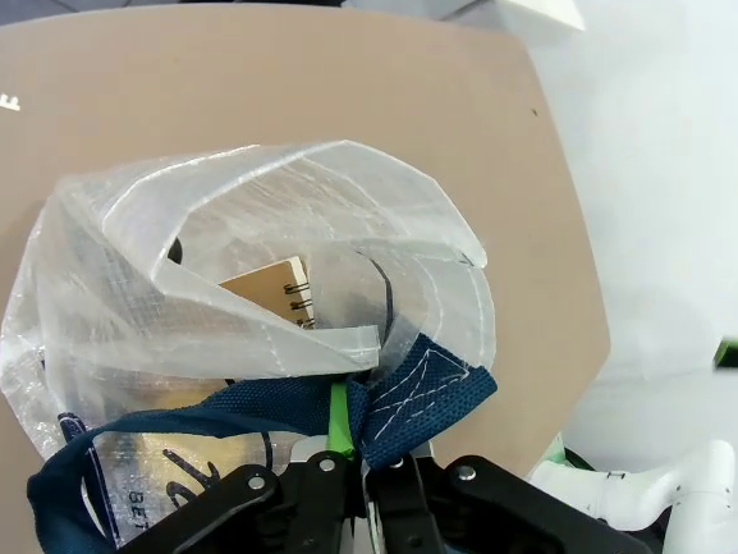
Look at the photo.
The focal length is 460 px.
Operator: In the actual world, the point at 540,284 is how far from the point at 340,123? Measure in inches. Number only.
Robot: 15.2
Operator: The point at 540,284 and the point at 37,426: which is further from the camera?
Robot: point at 540,284
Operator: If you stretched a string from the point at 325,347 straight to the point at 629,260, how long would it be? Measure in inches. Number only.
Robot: 51.0
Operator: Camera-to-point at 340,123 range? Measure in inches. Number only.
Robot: 16.7
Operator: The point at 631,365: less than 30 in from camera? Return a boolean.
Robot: False
